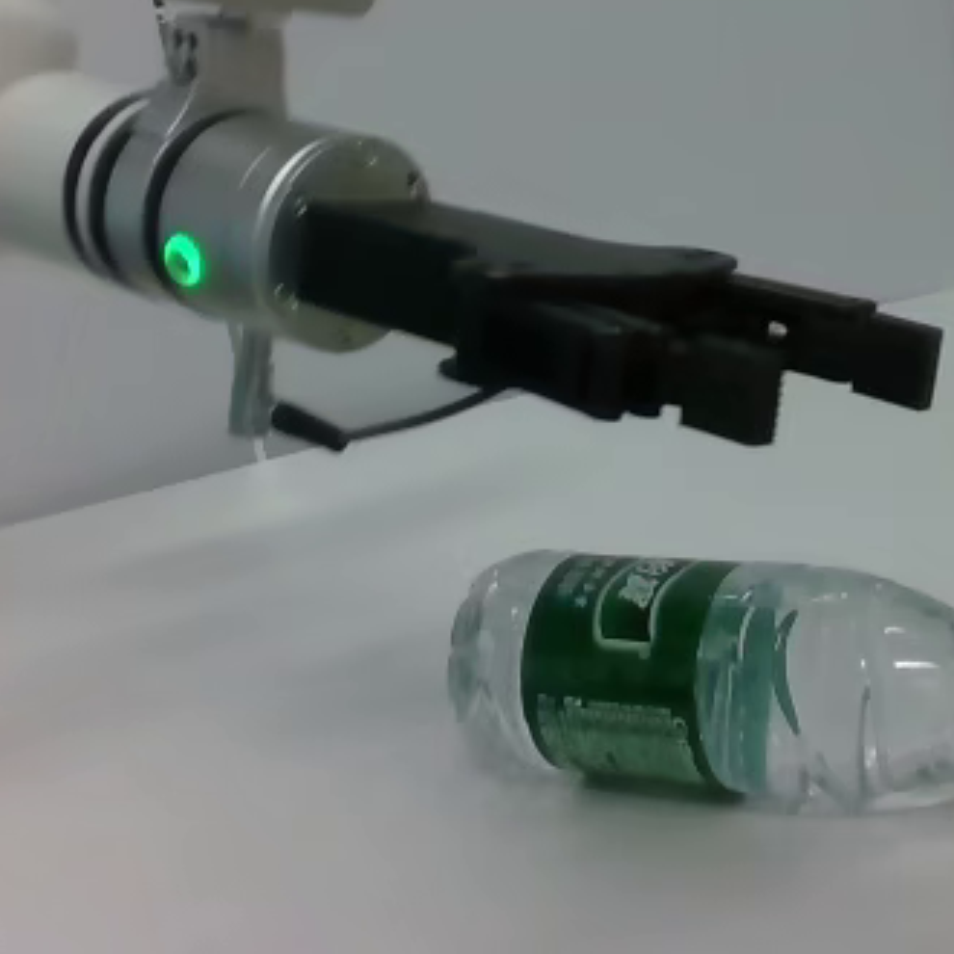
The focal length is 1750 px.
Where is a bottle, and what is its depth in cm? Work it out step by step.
Position in the image: (793, 686)
Edges: (767, 803), (795, 564)
Apparent span = sqrt((795 - 767)^2 + (803 - 564)^2) = 241 px
Real span: about 6.0 cm
Distance = focal length * real span / apparent span = 1750 * 6.0 / 241 = 43.6 cm
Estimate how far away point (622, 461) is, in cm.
75.8
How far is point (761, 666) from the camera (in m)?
0.441
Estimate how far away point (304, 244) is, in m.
0.399
